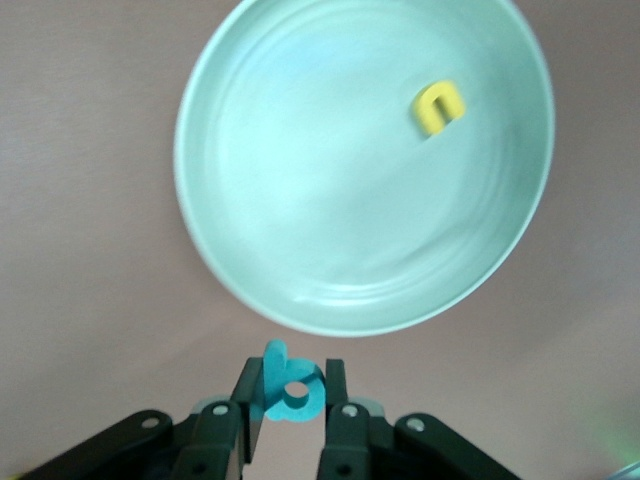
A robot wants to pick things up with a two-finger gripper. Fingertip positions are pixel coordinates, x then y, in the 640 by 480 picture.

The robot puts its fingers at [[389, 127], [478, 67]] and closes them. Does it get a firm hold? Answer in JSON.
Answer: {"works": false, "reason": "blocked"}

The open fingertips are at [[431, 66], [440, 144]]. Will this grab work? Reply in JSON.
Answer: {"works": true}

